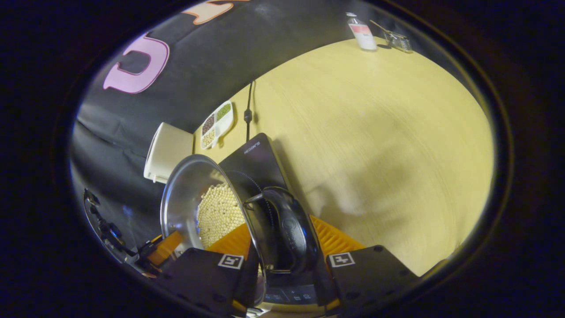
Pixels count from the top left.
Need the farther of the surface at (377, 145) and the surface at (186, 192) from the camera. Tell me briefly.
It's the surface at (186, 192).
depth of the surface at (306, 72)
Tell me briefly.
The camera is 315 millimetres from the surface at (306, 72).
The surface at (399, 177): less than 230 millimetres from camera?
Yes.
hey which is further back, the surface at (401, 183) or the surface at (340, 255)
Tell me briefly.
Farther: the surface at (401, 183)
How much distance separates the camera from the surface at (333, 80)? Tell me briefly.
Somewhere near 263 millimetres.
